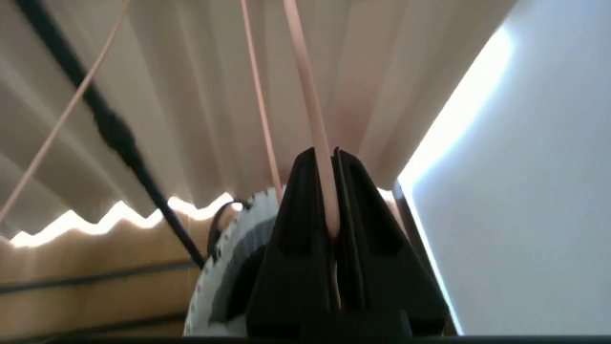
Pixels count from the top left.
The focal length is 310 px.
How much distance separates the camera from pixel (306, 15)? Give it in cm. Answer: Roughly 64.1 centimeters from the viewpoint.
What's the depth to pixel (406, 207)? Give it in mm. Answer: Roughly 1159 millimeters.
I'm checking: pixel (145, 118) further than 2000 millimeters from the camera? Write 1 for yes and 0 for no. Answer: 0
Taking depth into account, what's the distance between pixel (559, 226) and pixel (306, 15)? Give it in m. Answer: 0.674 meters
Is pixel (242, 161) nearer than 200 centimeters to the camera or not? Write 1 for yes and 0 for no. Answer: 1
